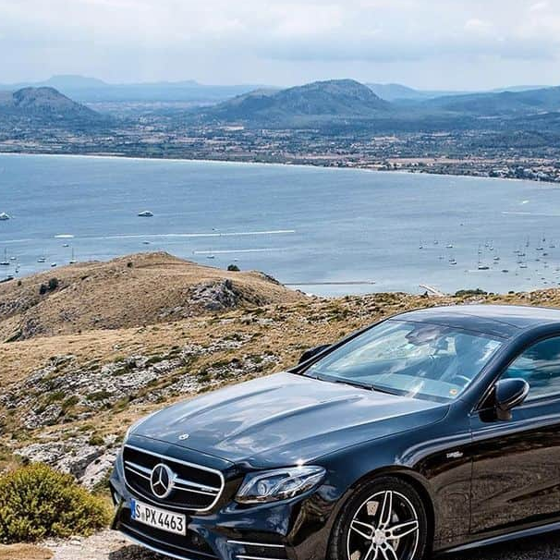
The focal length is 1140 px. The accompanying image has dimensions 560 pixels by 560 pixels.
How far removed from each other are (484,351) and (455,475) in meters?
0.98

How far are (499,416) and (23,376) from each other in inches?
1772

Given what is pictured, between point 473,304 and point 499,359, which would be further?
point 473,304

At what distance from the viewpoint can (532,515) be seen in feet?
24.4

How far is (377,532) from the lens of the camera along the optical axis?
6.70m

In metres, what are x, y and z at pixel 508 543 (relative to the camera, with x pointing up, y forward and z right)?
(-1.86, 7.91, 1.61)

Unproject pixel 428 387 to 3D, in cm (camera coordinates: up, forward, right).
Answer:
(-71, 746, 98)

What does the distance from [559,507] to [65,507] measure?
145 inches

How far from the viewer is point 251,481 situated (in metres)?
6.54

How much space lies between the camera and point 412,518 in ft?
22.4

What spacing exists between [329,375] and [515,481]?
1549 millimetres

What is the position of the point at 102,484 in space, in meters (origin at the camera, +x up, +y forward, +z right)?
(-3.75, 20.90, -3.25)

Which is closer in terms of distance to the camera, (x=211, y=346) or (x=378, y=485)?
(x=378, y=485)

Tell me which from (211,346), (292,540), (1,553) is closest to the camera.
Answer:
(292,540)

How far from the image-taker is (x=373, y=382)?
7.74 meters

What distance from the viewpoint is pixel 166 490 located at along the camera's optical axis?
687 centimetres

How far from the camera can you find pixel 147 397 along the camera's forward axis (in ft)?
133

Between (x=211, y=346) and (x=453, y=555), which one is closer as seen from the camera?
(x=453, y=555)

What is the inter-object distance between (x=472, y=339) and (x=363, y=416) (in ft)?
3.86

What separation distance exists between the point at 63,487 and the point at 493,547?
129 inches

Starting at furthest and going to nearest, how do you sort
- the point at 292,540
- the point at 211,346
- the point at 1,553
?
the point at 211,346, the point at 1,553, the point at 292,540

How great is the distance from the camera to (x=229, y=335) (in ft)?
153

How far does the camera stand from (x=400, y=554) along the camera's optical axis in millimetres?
6798
